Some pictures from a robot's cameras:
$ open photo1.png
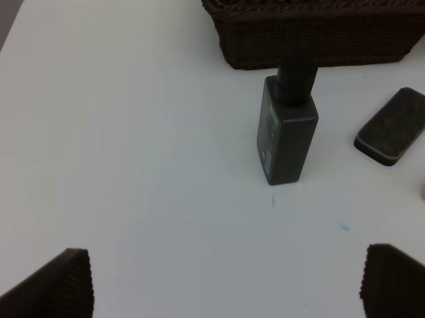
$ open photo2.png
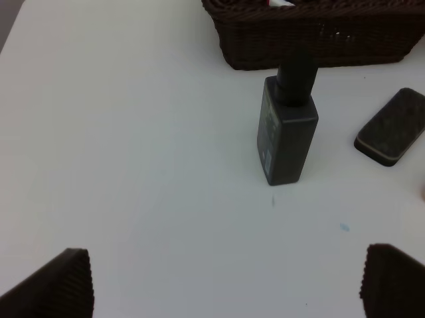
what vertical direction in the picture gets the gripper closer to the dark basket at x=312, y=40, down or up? up
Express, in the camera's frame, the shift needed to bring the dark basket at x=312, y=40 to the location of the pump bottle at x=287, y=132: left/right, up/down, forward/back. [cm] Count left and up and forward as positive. [+5.1, -11.7, -12.9]
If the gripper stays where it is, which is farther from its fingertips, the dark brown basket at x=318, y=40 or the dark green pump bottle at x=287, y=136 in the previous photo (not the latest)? dark brown basket
